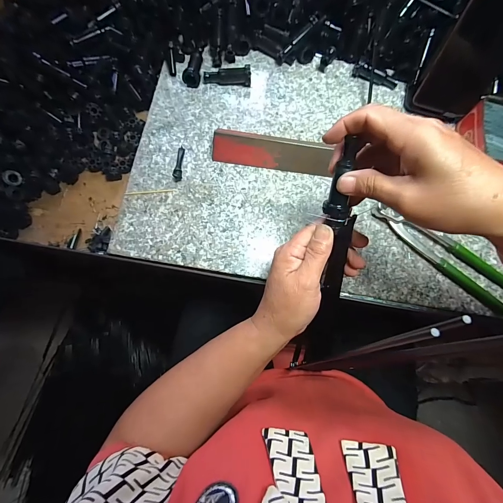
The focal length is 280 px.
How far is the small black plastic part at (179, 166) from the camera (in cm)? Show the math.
Edge pixels: (180, 146), (176, 182)
Physical size ≈ 4.7 cm
Size in the image = √((180 − 176)² + (182 − 146)²) = 36 px
Distance from the camera = focal length × physical size / size in the image = 280 × 4.7 / 36 = 36.6 cm
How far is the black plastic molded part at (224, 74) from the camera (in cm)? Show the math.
Edge pixels: (203, 76), (250, 76)
Physical size ≈ 6.7 cm
Size in the image = 250 − 203 = 47 px
Distance from the camera = focal length × physical size / size in the image = 280 × 6.7 / 47 = 39.9 cm
